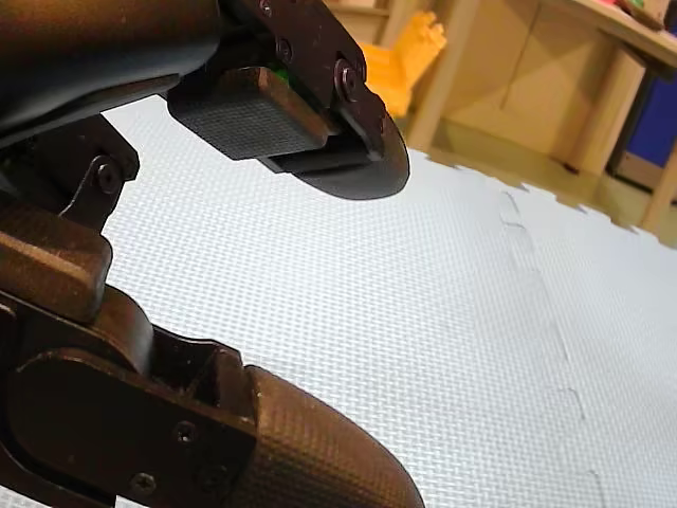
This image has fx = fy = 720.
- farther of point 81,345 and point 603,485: Point 603,485.
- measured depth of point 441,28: 1608 mm.
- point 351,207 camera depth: 429 mm.
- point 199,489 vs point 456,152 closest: Point 199,489.
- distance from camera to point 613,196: 2354 mm.
